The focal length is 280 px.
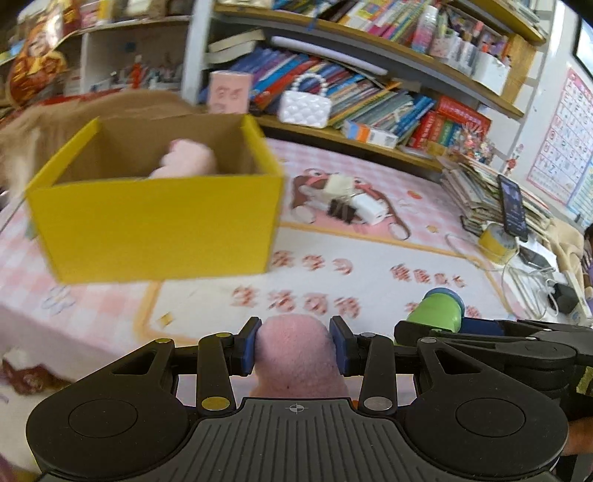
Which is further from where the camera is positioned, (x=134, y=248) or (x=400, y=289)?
(x=400, y=289)

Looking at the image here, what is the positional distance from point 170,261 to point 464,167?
2.351 ft

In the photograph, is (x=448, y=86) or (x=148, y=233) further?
(x=448, y=86)

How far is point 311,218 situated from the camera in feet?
1.337

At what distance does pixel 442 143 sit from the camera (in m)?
0.779

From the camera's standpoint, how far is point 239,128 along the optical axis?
0.375 metres

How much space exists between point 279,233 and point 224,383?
30.2 centimetres

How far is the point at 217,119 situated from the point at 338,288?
0.290 m

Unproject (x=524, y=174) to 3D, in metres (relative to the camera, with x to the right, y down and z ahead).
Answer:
(1.089, -0.389, 0.954)

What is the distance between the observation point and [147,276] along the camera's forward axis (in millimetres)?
249

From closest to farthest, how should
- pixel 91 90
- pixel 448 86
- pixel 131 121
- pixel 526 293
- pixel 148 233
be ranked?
pixel 148 233, pixel 131 121, pixel 526 293, pixel 91 90, pixel 448 86

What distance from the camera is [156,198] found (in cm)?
19.8

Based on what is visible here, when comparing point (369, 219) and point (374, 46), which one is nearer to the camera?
point (369, 219)

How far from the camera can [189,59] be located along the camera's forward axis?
19.75 inches

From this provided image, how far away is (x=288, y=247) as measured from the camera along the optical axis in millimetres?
346

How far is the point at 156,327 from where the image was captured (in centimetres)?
22.2

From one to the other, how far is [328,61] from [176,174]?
1.789 ft

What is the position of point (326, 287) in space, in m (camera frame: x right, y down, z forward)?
(0.031, 0.036, 0.309)

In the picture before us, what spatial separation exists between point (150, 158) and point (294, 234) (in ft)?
0.810

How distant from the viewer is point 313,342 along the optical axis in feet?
0.392

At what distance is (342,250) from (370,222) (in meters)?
0.096

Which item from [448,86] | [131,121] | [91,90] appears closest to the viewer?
[131,121]

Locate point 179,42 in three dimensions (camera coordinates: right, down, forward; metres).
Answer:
(-0.405, -0.730, 0.672)
